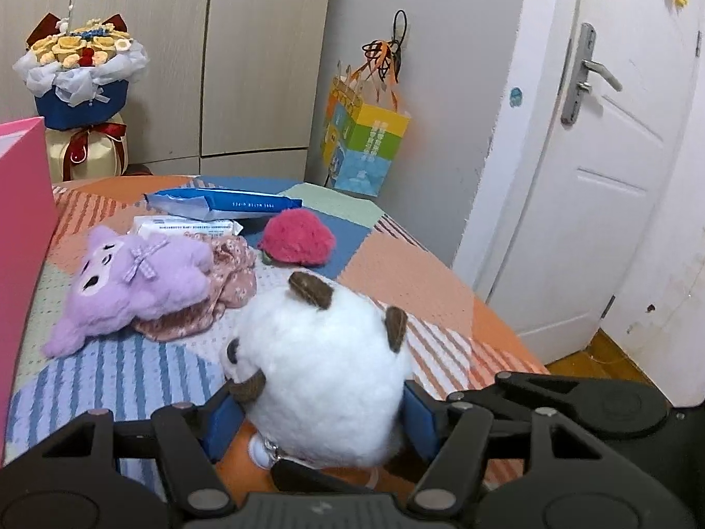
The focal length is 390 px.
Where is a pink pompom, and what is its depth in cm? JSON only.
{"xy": [296, 235], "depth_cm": 30.0}
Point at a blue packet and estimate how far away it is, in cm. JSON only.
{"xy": [189, 203], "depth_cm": 27.2}
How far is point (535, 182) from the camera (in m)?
0.654
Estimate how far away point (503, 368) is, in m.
0.255
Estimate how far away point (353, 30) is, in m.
0.846
